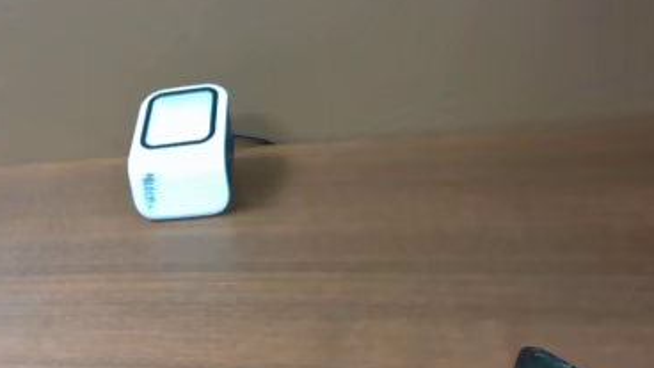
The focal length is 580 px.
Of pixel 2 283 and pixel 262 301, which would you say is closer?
pixel 262 301

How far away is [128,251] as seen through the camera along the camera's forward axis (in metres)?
0.475

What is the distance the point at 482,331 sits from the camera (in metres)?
0.366

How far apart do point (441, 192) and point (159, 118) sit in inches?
10.47

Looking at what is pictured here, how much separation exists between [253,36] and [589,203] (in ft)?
1.103

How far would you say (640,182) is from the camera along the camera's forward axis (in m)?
0.501

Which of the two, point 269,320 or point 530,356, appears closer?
point 530,356

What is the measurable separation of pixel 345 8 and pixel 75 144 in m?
0.352

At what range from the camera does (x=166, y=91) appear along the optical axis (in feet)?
1.844

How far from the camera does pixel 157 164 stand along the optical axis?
0.492 meters

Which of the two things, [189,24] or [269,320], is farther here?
[189,24]

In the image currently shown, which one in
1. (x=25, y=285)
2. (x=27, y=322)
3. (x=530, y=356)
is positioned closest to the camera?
(x=530, y=356)

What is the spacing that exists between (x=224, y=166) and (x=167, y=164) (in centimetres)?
5.0

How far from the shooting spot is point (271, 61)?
1.952 feet

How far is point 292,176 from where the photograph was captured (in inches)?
22.39

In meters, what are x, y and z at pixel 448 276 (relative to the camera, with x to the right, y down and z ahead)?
(0.081, 0.063, 0.415)

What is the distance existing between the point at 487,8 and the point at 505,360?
0.345 m

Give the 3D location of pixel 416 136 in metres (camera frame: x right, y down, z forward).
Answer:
(0.090, -0.051, 0.623)

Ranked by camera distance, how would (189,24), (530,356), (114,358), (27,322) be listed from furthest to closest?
(189,24)
(27,322)
(114,358)
(530,356)

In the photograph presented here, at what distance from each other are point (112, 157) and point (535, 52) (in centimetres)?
46.7

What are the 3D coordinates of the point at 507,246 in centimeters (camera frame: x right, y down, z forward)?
(12.6, 4.4, 44.0)

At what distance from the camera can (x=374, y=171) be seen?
1.848ft

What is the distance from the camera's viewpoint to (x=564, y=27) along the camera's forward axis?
1.869 feet
